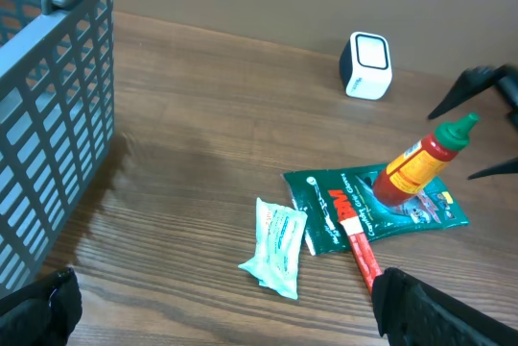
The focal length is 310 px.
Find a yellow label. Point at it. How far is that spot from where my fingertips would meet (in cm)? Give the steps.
Where the fingertips would meet: pixel (228, 284), depth: about 9.5 cm
Yellow label: pixel (416, 173), depth: about 42.7 cm
Forward = object depth - fingertip depth = 42.7 - 9.5 = 33.2 cm
Right of the fingertips: about 25.7 cm
Down from the fingertips: about -3.4 cm
Distance = sqrt(forward^2 + right^2 + down^2) = sqrt(33.2^2 + 25.7^2 + (-3.4)^2) = 42.1 cm
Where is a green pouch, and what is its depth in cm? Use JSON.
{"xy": [432, 211], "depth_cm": 50.6}
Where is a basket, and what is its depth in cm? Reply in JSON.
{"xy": [17, 54], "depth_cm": 18.7}
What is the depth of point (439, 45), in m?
0.724
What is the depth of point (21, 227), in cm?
28.0
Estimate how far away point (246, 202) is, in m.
0.473
